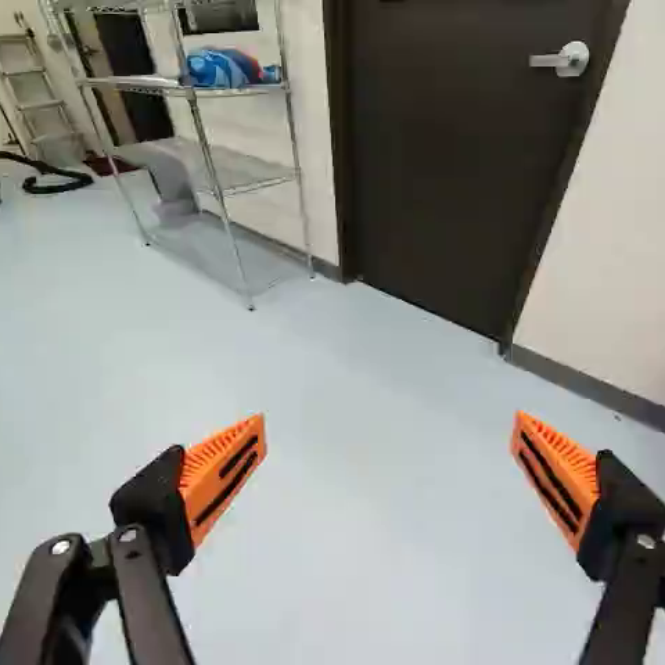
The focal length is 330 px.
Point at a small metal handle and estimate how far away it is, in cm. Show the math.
Pixel: (570, 63)
Edge pixels: (529, 59), (589, 59)
Span in pixels = 589 − 529 = 60 px
Physical span ≈ 15.1 cm
Depth = focal length × physical span / span in pixels = 330 × 15.1 / 60 = 83.0 cm
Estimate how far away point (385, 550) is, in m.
0.861
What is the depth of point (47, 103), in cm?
364.3
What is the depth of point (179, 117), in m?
1.914
